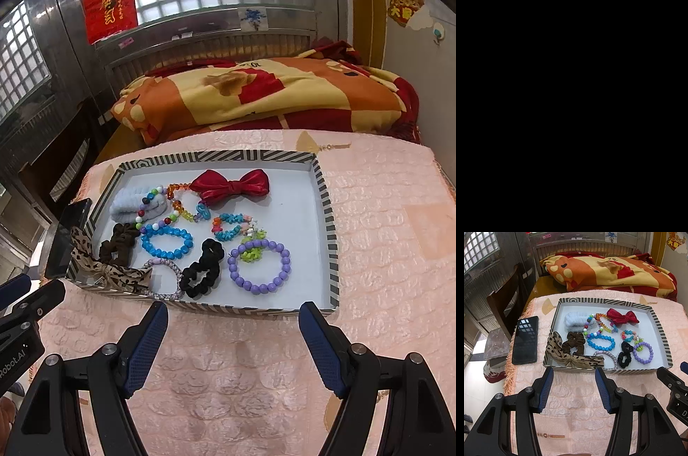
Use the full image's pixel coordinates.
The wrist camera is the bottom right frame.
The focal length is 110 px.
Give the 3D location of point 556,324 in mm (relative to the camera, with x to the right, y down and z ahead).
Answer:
(-55, -56, 293)

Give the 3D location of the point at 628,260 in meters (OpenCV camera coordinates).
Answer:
(0.280, -0.436, 0.377)

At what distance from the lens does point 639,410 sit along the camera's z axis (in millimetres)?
63

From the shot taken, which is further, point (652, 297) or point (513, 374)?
point (652, 297)

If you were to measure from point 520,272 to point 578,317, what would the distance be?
22.14 inches

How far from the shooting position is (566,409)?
19.6cm

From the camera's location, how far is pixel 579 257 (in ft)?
1.208

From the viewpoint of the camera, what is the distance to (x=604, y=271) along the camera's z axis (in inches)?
12.00

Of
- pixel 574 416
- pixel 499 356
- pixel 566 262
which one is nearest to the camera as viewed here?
pixel 574 416

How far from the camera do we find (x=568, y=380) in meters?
0.229

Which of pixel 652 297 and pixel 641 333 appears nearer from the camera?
pixel 641 333

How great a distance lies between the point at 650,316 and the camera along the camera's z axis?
300mm

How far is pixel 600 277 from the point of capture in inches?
12.54

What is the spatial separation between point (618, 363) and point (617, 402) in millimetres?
184

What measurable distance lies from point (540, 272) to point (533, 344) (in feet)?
1.740

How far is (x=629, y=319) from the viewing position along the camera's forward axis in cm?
28.8

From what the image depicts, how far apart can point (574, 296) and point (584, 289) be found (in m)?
0.064

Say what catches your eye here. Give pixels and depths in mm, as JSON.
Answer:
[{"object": "leopard bow", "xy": [569, 355], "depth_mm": 233}]
